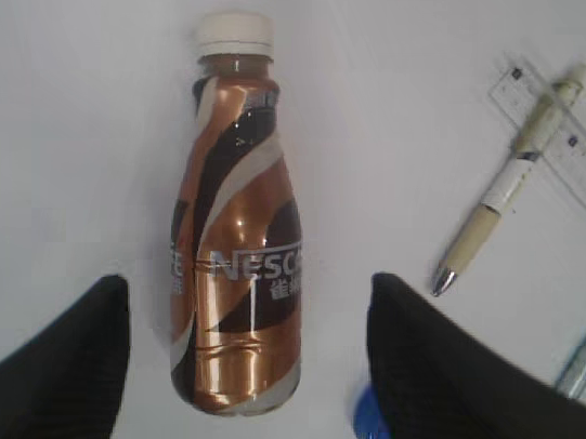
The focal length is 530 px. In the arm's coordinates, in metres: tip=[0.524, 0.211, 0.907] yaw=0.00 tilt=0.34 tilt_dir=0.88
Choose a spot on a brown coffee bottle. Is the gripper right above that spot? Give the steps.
Brown coffee bottle: pixel (239, 255)
Where the gripper would land: (194, 227)
Offset right in the image ≈ 0.017 m
Offset up in the image ≈ -0.010 m
Image right, in the arm's axes = (cos(yaw), sin(yaw)) = (cos(0.00), sin(0.00)) = (1.000, 0.000)
Image up, in the arm's axes = (-sin(yaw), cos(yaw)) = (0.000, 1.000)
Move = offset right × image right + offset up × image up = 0.017 × (1.000, 0.000) + (-0.010) × (0.000, 1.000) = (0.017, -0.010) m
Goal = tip + move = (0.524, 0.211) + (0.017, -0.010) = (0.541, 0.201) m
Length of the move = √(0.017² + (-0.010)²) = 0.01972 m
Lined up (within 0.02 m)? 0.01972 < 0.02, so yes
